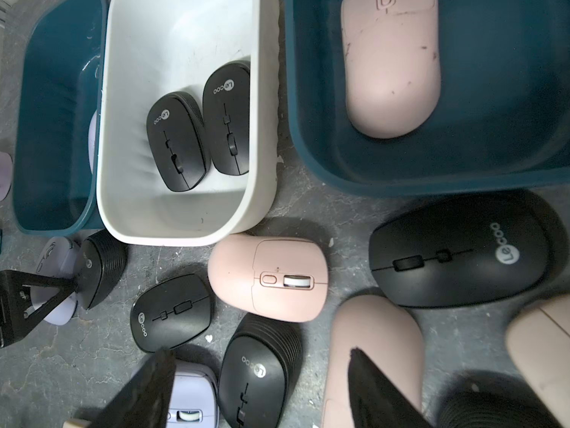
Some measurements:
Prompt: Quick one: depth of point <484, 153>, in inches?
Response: 6.8 inches

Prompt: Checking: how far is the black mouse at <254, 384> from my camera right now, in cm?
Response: 18.7 centimetres

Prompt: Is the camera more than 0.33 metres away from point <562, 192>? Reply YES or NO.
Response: NO

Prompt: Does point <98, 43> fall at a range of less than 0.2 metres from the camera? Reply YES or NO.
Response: NO

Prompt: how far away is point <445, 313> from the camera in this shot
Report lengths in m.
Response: 0.177 metres

